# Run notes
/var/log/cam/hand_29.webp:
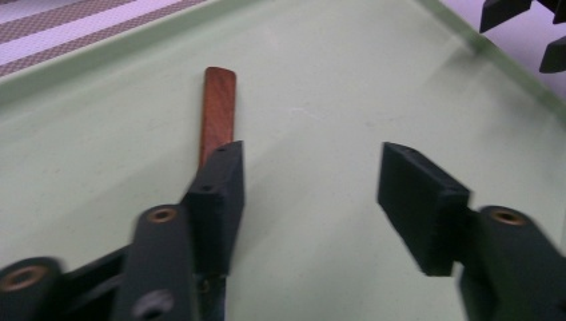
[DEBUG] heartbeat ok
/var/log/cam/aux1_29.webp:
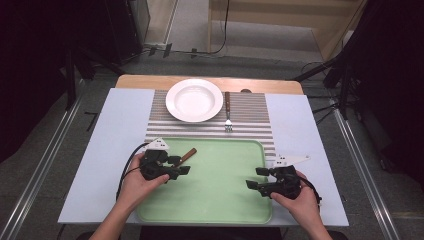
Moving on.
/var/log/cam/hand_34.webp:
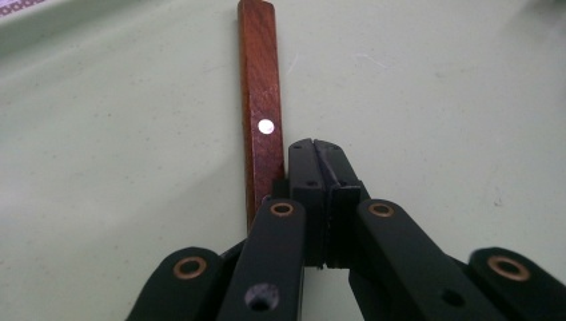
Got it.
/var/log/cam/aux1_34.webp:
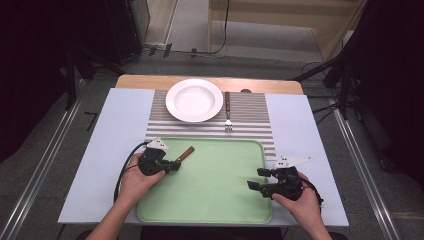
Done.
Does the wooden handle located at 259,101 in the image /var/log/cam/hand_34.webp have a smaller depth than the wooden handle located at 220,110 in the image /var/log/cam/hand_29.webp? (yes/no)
yes

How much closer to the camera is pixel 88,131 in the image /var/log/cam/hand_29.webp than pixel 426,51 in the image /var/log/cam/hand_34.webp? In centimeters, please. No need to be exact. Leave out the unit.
4

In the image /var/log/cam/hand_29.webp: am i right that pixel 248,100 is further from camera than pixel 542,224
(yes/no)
no

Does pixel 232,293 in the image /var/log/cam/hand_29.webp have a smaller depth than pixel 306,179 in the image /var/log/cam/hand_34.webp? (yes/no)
no

